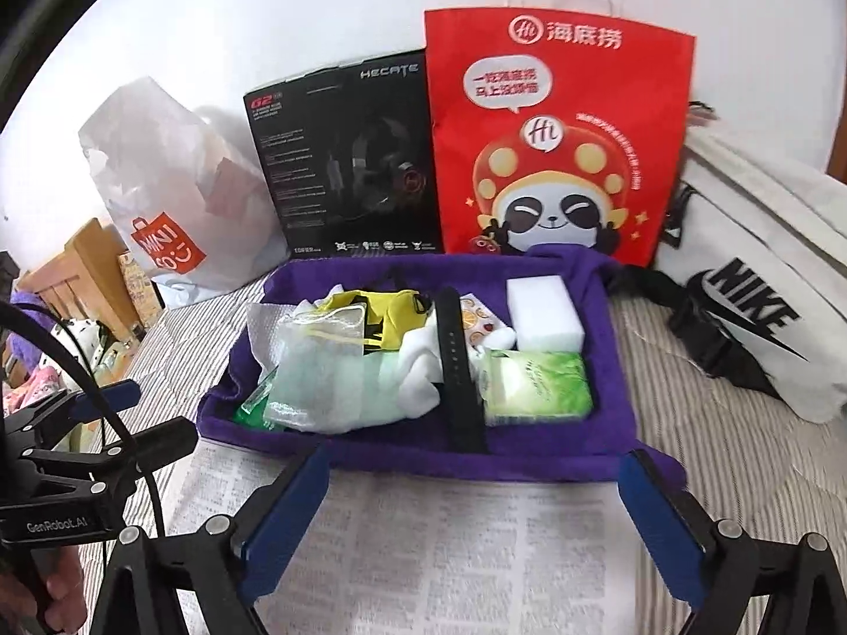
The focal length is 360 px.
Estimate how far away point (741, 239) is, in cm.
24.1
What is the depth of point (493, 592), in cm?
18.2
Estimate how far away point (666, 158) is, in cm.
25.7
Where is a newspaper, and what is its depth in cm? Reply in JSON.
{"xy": [467, 594], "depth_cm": 18.2}
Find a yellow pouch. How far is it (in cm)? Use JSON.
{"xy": [390, 309], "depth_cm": 27.8}
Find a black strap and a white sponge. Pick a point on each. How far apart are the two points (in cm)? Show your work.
Black strap: pixel (460, 373), depth ≈ 26.5 cm
White sponge: pixel (542, 313), depth ≈ 28.7 cm
Offset across the image ≈ 8.0 cm
Depth offset = 28.7 - 26.5 = 2.2 cm
Straight-line distance = √(offset across the image² + depth offset²) = √(8.0² + 2.2²) = 8.3 cm
